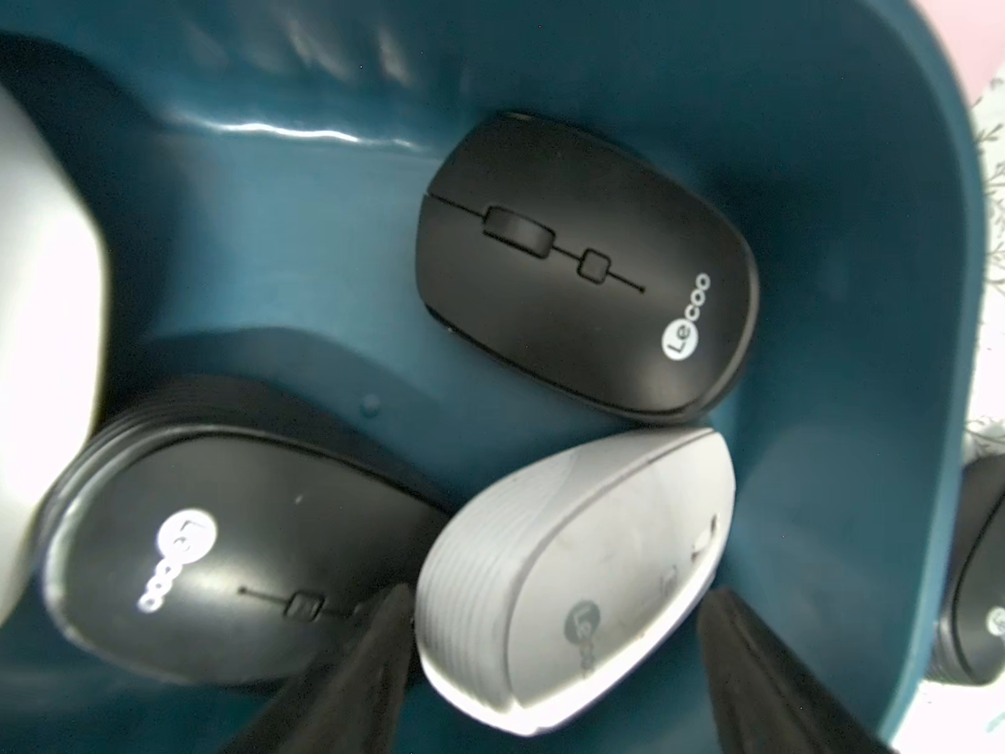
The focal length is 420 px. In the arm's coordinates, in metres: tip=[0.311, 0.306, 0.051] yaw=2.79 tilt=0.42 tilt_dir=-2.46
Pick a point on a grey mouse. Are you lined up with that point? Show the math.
Grey mouse: at (577, 587)
Where the gripper would land: (564, 610)
Offset right in the image ≈ 0.001 m
Offset up in the image ≈ 0.010 m
Image right, in the arm's axes = (cos(yaw), sin(yaw)) = (cos(2.79), sin(2.79)) = (-0.939, 0.344)
Image up, in the arm's axes = (-sin(yaw), cos(yaw)) = (-0.344, -0.939)
Move = offset right * image right + offset up * image up = 0.001 * (-0.939, 0.344) + 0.010 * (-0.344, -0.939) = (-0.004, -0.009) m
New position = tip + move = (0.311, 0.306) + (-0.004, -0.009) = (0.307, 0.297) m
Length of the move = sqrt((-0.004)^2 + (-0.009)^2) = 0.010 m
Lined up (within 0.02 m)? 0.010 < 0.02, so yes
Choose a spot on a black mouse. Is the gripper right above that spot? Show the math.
Black mouse: at (237, 555)
Where the gripper would land: (564, 610)
Offset right in the image ≈ -0.067 m
Offset up in the image ≈ 0.016 m
Image right, in the arm's axes = (cos(yaw), sin(yaw)) = (cos(2.79), sin(2.79)) = (-0.939, 0.344)
Image up, in the arm's axes = (-sin(yaw), cos(yaw)) = (-0.344, -0.939)
Move = offset right * image right + offset up * image up = -0.067 * (-0.939, 0.344) + 0.016 * (-0.344, -0.939) = (0.057, -0.038) m
New position = tip + move = (0.311, 0.306) + (0.057, -0.038) = (0.368, 0.268) m
Length of the move = sqrt(0.057^2 + (-0.038)^2) = 0.069 m
Lined up (within 0.02 m)? 0.069 >= 0.02, so no
